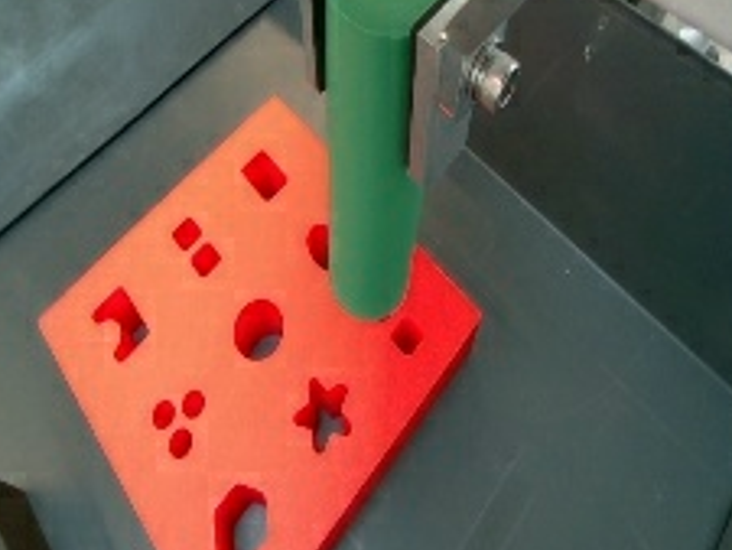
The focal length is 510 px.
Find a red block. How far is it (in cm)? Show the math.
Pixel: (167, 346)
Endpoints: (122, 238), (363, 493)
Size in pixels = √((363 - 122)² + (493 - 238)²) = 351 px
True size ≈ 22.9 cm
Distance from the camera = focal length · true size / size in pixels = 510 · 22.9 / 351 = 33.3 cm
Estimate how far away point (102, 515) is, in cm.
35.3
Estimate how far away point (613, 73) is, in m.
0.353
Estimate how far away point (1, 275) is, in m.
0.434
